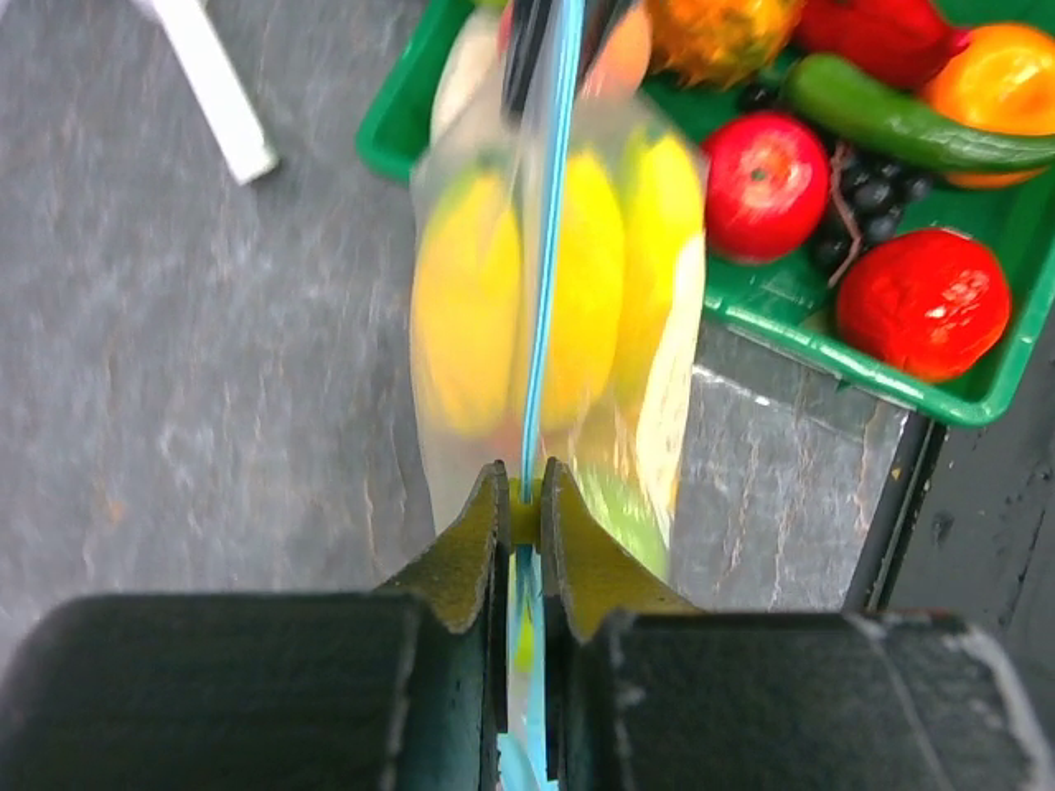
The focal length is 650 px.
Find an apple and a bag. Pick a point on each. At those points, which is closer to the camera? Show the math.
Apple: at (770, 168), depth ≈ 32.7 cm
Bag: at (628, 272), depth ≈ 20.9 cm
Compare the depths: 20.9 < 32.7
Answer: bag
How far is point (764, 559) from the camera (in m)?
0.37
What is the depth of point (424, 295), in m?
0.20
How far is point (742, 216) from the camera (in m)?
0.33
